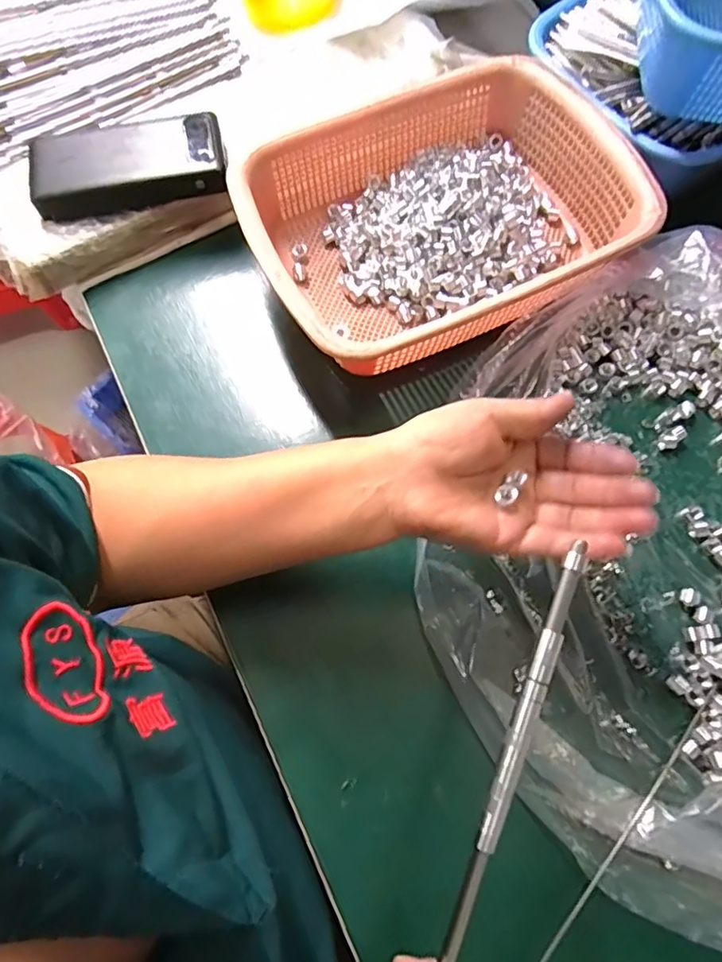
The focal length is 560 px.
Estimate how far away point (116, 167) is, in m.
0.44
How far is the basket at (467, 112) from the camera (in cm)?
45.0
